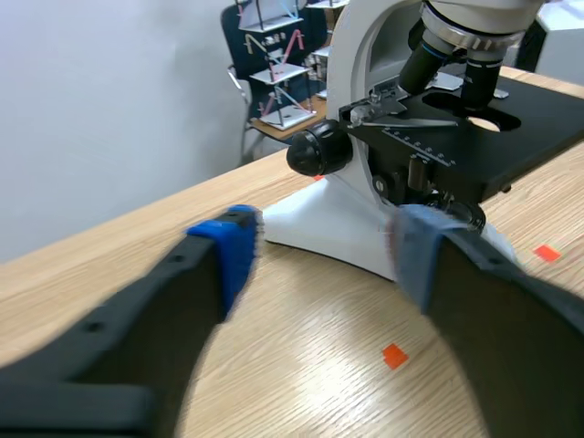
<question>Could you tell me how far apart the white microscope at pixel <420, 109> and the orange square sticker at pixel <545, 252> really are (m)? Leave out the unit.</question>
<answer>0.244</answer>
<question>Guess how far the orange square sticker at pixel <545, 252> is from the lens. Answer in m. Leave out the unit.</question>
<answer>0.390</answer>
